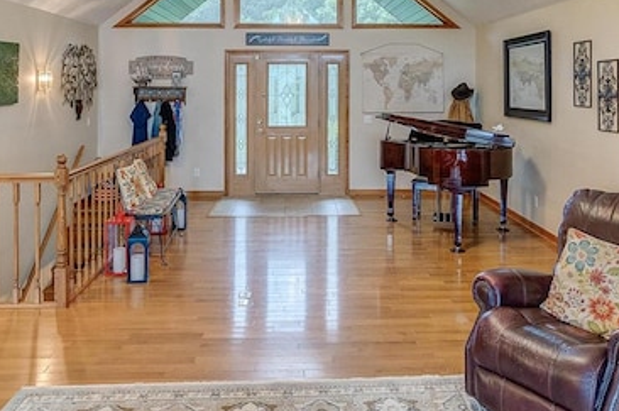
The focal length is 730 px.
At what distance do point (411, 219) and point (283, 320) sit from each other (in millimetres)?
4000

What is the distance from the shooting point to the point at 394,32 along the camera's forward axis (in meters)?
10.2

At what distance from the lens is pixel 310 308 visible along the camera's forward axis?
5025 millimetres

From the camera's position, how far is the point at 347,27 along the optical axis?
10208mm

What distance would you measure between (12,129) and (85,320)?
309cm

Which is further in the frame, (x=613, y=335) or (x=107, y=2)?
(x=107, y=2)

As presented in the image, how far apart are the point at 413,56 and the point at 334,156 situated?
183 cm

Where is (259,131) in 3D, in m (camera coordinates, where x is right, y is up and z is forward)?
(-0.70, 1.07, 10.51)

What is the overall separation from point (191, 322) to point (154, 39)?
6.43 metres

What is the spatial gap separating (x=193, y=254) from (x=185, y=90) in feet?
13.6

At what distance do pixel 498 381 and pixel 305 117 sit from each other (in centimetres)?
773

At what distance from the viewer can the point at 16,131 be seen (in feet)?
24.0

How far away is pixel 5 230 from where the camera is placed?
6.89 metres

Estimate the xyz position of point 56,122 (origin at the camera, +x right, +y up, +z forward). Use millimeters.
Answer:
(-2857, 954, 8621)

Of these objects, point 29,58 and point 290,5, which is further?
point 290,5

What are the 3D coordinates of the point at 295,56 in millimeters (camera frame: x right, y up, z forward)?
(-197, 2121, 10354)

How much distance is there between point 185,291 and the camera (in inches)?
218

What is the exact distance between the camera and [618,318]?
2.95 metres

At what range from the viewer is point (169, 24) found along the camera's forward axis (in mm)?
10283

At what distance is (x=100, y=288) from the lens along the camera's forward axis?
5.68 meters

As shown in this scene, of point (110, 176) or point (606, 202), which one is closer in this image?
point (606, 202)

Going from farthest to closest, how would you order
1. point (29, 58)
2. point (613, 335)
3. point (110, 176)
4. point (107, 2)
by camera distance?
point (107, 2) → point (29, 58) → point (110, 176) → point (613, 335)

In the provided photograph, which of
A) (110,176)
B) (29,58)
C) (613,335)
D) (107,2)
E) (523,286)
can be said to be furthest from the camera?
(107,2)
